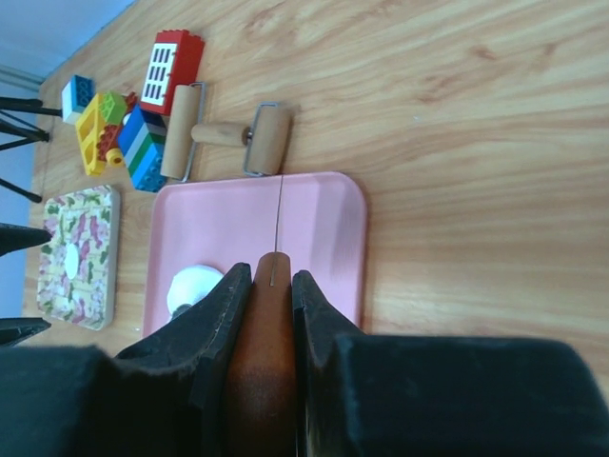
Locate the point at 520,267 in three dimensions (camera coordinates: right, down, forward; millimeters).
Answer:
(129, 23, 247)

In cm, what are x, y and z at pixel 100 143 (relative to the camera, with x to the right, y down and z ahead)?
(-30.1, -12.6, 58.8)

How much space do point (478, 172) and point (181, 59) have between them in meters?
0.364

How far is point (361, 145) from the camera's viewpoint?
32.8cm

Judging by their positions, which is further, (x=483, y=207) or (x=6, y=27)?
(x=6, y=27)

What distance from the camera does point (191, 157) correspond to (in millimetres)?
467

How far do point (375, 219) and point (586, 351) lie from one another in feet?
0.499

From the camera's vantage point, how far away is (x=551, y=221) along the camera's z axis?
239 mm

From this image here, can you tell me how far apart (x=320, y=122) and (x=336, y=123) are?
18mm

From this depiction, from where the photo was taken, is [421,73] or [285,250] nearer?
[421,73]

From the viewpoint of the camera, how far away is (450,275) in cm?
27.4

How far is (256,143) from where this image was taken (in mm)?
369

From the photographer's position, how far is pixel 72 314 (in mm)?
664

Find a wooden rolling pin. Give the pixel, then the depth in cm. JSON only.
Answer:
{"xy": [180, 129], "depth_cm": 45.8}

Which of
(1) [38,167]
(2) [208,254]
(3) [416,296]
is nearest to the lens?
(3) [416,296]

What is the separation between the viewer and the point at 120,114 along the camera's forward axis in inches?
21.45

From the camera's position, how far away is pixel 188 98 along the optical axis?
456mm

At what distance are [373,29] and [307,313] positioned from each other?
0.984ft
